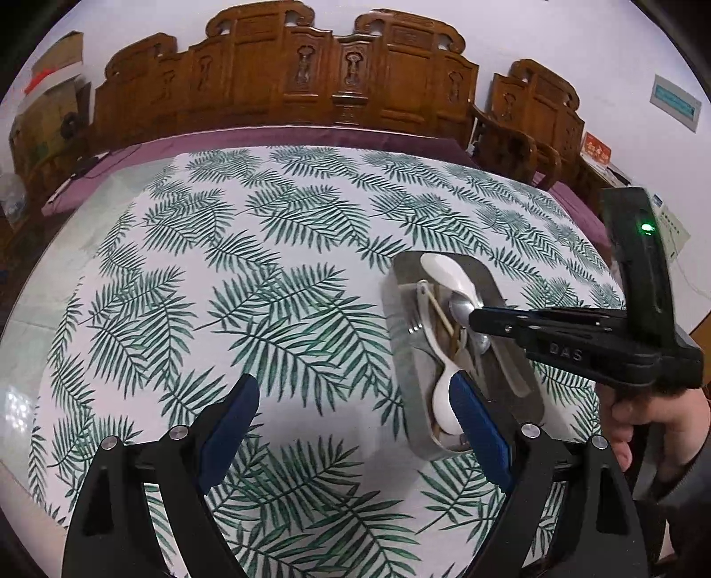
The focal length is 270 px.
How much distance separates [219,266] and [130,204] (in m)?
0.338

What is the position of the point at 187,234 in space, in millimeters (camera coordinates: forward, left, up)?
(351, 256, 104)

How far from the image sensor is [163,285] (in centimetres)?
29.0

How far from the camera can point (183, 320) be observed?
10.42 inches

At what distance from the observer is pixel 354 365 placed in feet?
0.862

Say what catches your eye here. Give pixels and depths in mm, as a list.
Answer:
- grey metal tray [400,355]: 251 mm
- held white spoon [445,270]: 228 mm
- tablecloth [222,288]: 299 mm

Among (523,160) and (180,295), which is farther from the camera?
(523,160)

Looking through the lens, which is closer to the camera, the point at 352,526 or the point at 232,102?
the point at 352,526

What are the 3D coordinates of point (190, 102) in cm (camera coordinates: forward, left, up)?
(87.9, 80.5, 97.6)

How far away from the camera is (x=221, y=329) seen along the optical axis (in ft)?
0.874

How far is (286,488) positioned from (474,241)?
432 millimetres

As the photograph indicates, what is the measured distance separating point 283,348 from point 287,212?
23.3 cm

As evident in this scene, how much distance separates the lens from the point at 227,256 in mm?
330

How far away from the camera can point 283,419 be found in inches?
8.69

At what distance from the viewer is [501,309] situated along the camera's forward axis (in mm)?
195

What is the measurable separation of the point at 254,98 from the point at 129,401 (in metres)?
1.297

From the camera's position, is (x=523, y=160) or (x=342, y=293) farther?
(x=523, y=160)

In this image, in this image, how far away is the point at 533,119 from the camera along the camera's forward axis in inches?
39.41
